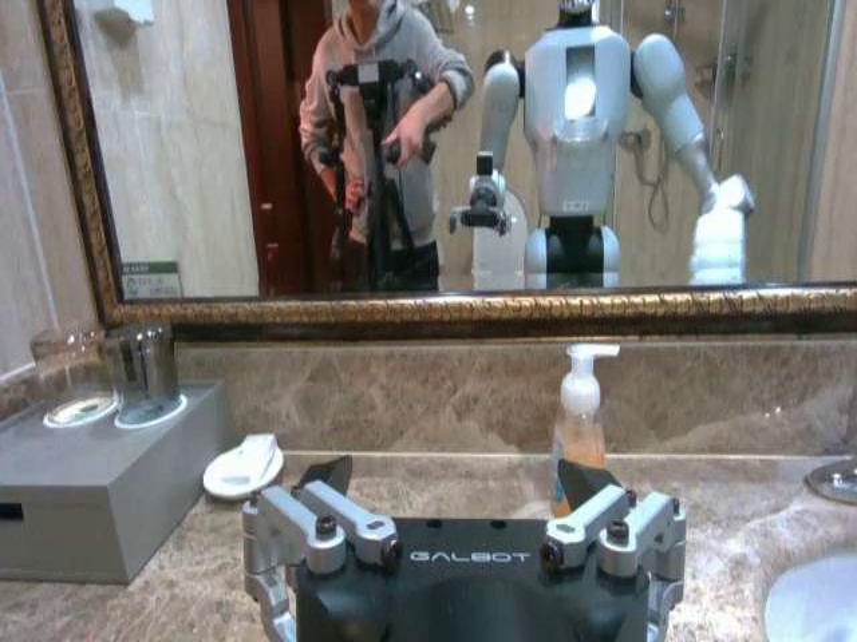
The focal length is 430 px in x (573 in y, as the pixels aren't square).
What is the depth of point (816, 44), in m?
1.681
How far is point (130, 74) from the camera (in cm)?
69.9
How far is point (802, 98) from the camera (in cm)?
173.6
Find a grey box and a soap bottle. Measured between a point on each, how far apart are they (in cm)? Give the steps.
Grey box: at (94, 495), depth ≈ 37.8 cm
Soap bottle: at (579, 435), depth ≈ 40.6 cm
Offset across the image ≈ 43.8 cm
Depth offset = 40.6 - 37.8 = 2.8 cm
Total distance = √(offset across the image² + depth offset²) = √(43.8² + 2.8²) = 43.9 cm
